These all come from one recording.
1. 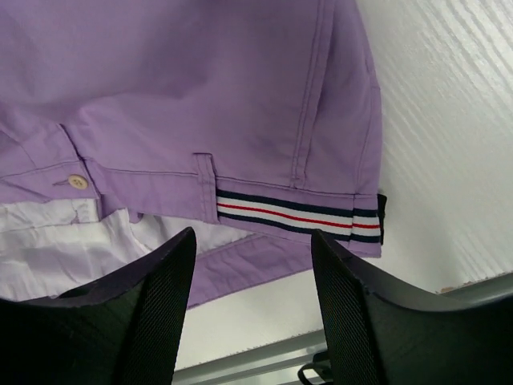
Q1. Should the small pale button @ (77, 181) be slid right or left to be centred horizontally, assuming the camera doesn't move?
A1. right

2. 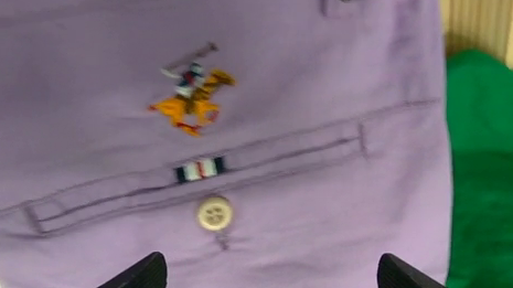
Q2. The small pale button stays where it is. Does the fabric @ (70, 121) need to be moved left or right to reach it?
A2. right

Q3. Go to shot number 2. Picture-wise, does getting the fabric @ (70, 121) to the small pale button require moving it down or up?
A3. down

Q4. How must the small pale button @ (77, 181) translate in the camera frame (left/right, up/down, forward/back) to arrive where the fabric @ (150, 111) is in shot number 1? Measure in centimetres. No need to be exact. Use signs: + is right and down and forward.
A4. +8, -4, -5

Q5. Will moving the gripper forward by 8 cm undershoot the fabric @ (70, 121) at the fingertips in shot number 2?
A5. no

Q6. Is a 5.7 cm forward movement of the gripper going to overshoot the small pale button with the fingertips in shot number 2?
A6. yes

